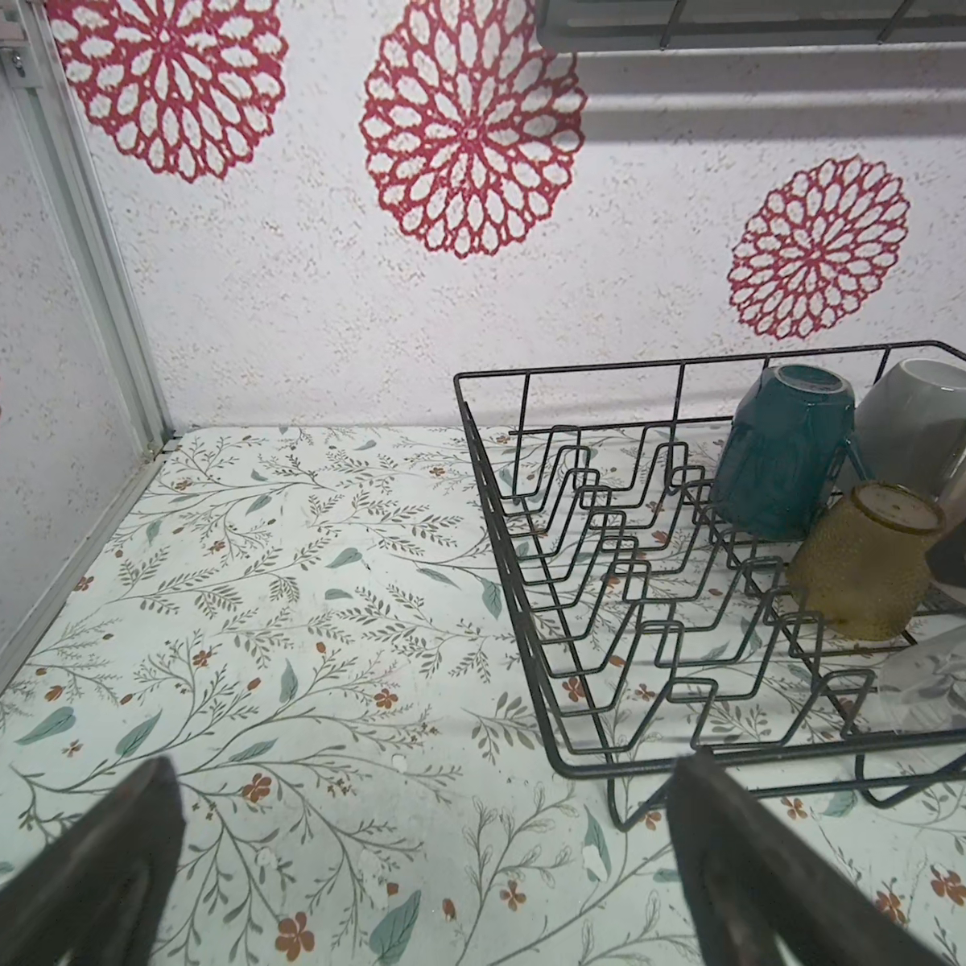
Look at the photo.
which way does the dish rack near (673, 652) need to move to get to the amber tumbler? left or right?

Right

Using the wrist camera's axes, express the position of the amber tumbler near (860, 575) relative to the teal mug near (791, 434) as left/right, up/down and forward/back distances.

Right: 1.7 cm, then down: 8.7 cm, then back: 4.2 cm

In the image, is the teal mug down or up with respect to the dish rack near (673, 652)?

Up

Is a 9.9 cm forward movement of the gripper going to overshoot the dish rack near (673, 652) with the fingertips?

No

